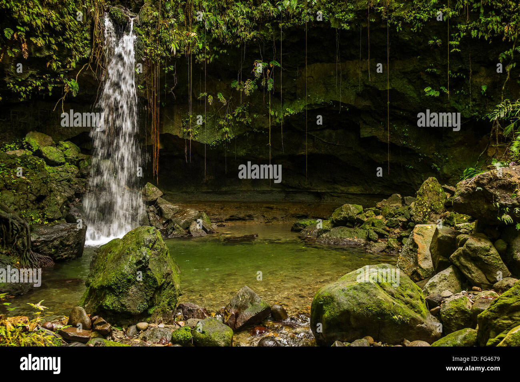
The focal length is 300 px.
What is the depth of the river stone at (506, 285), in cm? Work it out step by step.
Opposite edges: (495, 291), (514, 278)
Actual size ≈ 30.2 cm
Size in the image = sqrt((514 - 495)^2 + (291 - 278)^2) = 23 px
Distance = focal length * actual size / size in the image = 300 * 30.2 / 23 = 393.9 cm
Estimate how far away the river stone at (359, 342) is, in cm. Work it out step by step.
Opposite edges: (348, 344), (369, 344)
Actual size ≈ 23.2 cm
Size in the image = 369 - 348 = 21 px
Distance = focal length * actual size / size in the image = 300 * 23.2 / 21 = 331.4 cm
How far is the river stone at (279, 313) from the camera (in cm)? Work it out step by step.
Opposite edges: (270, 313), (287, 313)
Actual size ≈ 25.0 cm
Size in the image = 287 - 270 = 17 px
Distance = focal length * actual size / size in the image = 300 * 25.0 / 17 = 441.2 cm
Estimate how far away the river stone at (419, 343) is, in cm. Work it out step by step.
Opposite edges: (407, 345), (430, 345)
Actual size ≈ 25.3 cm
Size in the image = 430 - 407 = 23 px
Distance = focal length * actual size / size in the image = 300 * 25.3 / 23 = 330.0 cm
